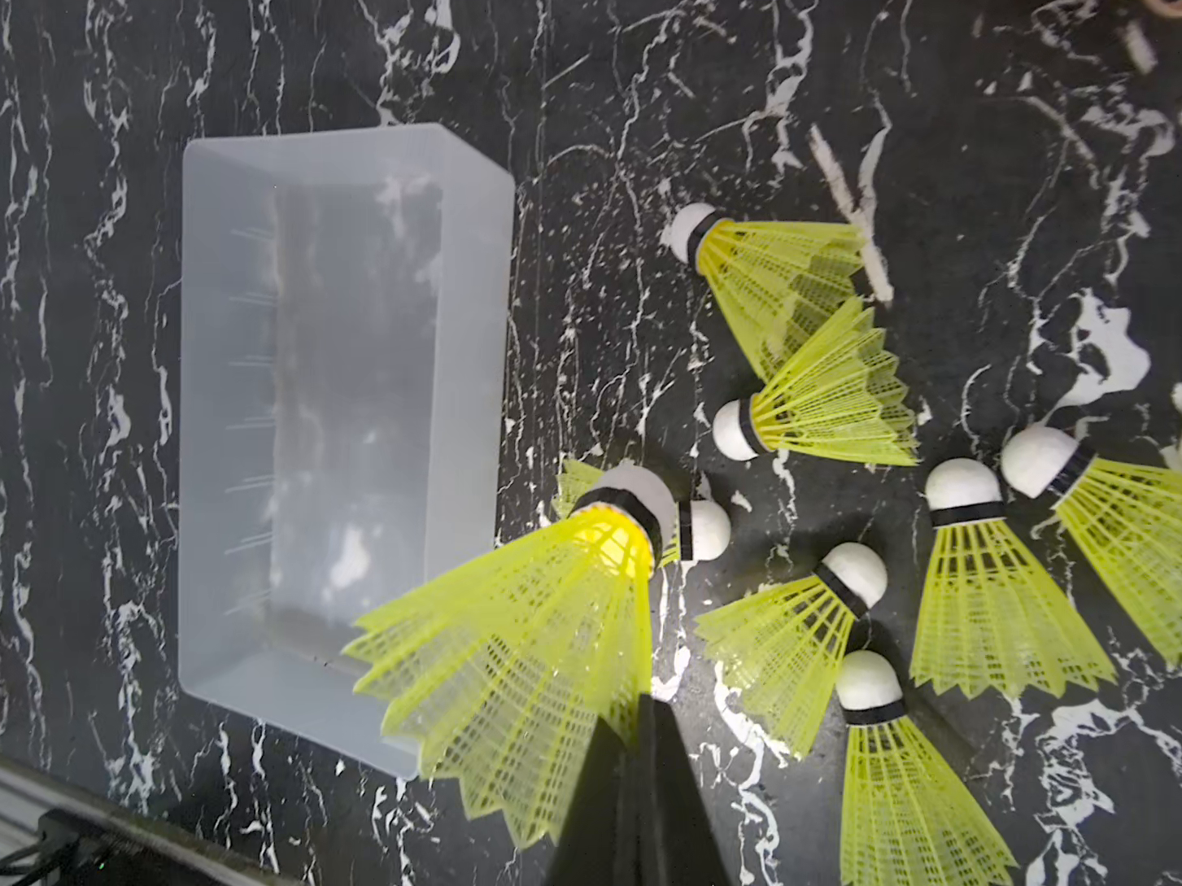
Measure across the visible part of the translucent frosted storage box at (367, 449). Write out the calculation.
Actual size ≈ 18.3 cm
Edges: (181, 447), (498, 452)
Size in pixels = sqrt((498 - 181)^2 + (452 - 447)^2) = 317 px
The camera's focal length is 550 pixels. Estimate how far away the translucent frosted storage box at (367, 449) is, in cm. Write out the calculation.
Distance = focal length * actual size / size in pixels = 550 * 18.3 / 317 = 31.8 cm
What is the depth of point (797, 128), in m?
0.248
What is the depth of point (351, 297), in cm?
33.2
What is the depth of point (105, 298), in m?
0.411
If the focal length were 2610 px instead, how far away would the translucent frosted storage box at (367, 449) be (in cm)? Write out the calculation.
Distance = focal length * actual size / size in pixels = 2610 * 18.3 / 317 = 150.7 cm
